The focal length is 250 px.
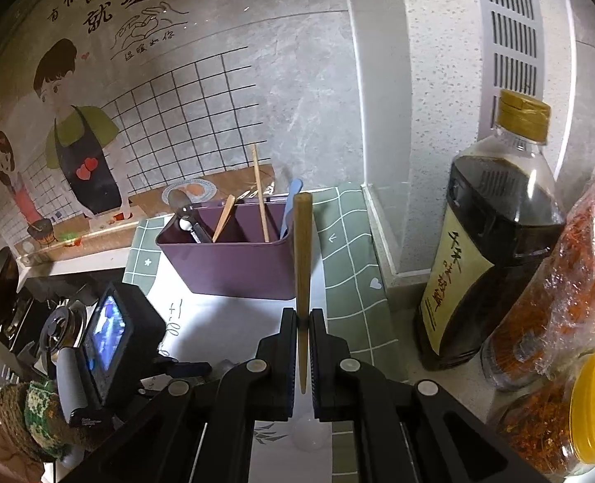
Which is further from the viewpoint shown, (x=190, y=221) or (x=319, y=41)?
(x=190, y=221)

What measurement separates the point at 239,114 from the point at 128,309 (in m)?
0.308

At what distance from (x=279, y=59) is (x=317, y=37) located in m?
0.061

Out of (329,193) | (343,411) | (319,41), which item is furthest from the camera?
(329,193)

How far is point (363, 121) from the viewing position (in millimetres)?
339

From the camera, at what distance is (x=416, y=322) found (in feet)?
0.865

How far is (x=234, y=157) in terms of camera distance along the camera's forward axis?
0.384m

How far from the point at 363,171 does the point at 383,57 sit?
0.225 metres

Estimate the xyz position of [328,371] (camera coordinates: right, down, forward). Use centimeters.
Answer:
(1.0, 4.1, 7.3)

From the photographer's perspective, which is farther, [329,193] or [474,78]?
[329,193]

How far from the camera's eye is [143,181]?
1.335 ft

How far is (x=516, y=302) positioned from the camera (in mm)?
160

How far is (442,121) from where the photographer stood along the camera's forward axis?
6.04 inches

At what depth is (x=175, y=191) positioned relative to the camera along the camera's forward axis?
0.418m

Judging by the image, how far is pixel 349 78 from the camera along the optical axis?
0.296 meters

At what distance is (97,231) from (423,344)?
2.283 ft

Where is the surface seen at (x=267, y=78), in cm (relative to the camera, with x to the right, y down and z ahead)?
(-4.2, -22.8, 30.0)

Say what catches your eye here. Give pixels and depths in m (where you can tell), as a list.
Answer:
- dark sauce bottle (493,242): 0.109 m
- wooden chopstick (302,259)
- yellow-lidded jar (571,415)
